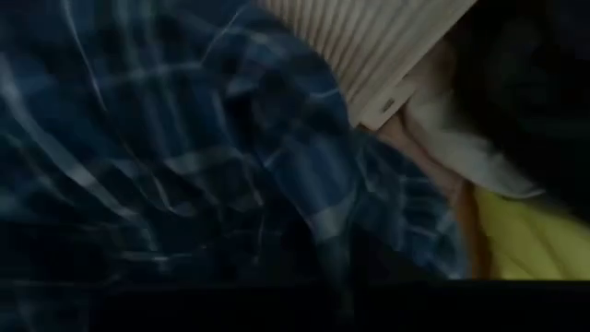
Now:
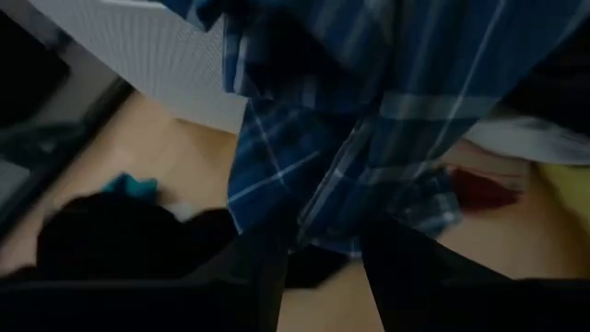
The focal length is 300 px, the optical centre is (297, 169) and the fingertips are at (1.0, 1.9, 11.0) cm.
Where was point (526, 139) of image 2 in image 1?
[470, 158]
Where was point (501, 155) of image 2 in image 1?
[442, 165]
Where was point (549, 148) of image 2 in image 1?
[489, 174]
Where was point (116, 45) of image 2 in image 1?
out of view
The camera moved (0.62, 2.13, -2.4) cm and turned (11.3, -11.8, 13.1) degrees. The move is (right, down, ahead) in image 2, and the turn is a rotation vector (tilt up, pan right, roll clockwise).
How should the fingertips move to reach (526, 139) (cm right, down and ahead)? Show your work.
Match in image 1: (470, 158)
Lens distortion: small
Without the rotation = (470, 158) rotated by (-11.3, 11.8, -13.1) degrees = (563, 167)
Shift in x = 563 - 526 = 37 px
Pixels from centre = 563 - 297 = 266 px
Depth = (focal length * move right - pixels from centre * move ahead) / shift = (300 * 0.62 - 266 * (-2.4)) / 37 = (186 - (-638.4)) / 37 = 824.4 / 37 = 22.3 cm
Right of the camera ~ 17.3 cm
Down from the camera ~ -2.2 cm
Offset = (right, down, depth) - fingertips = (17.3, -2.2, 22.3) - (1.0, 1.9, 11.0) = (16.3, -4.1, 11.3) cm
Between the fingers? no
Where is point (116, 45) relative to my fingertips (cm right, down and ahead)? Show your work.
Match in image 1: out of view, so can't triangulate
Estimated depth ~ 21.9 cm
Right of the camera ~ -13.4 cm
Down from the camera ~ -9.2 cm
Offset = (right, down, depth) - fingertips = (-13.4, -9.2, 21.9) - (1.0, 1.9, 11.0) = (-14.4, -11.1, 10.9) cm
Between the fingers? no
